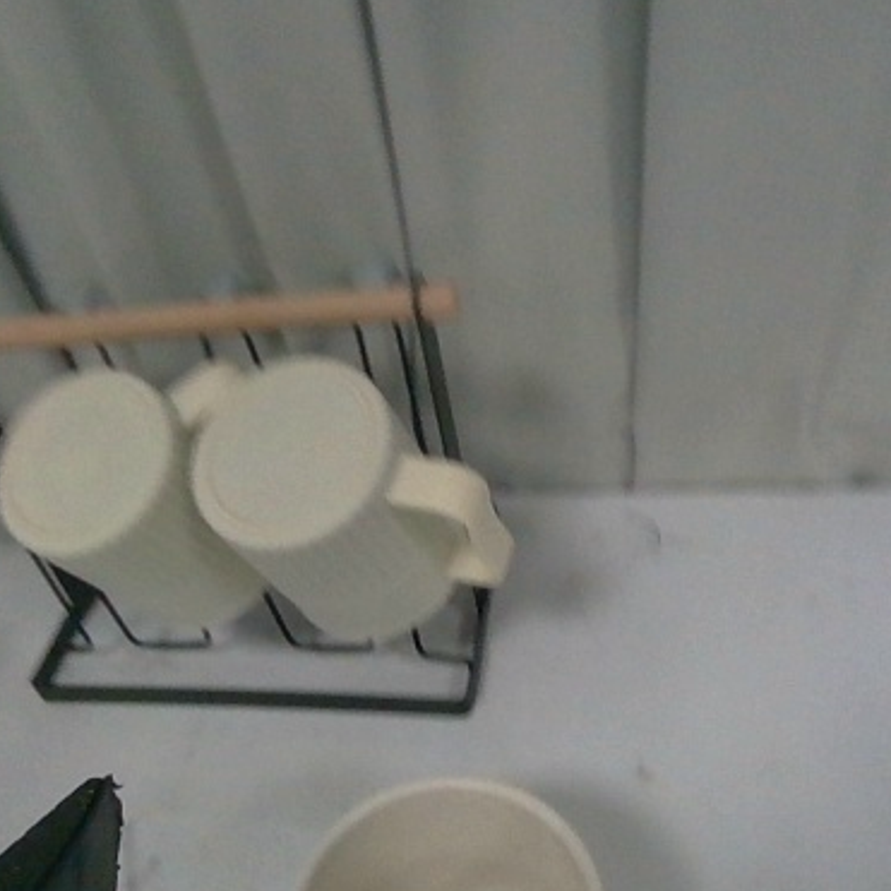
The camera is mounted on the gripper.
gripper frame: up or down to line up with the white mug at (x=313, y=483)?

Down.

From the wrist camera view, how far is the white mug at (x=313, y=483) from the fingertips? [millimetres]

Around 234 mm.

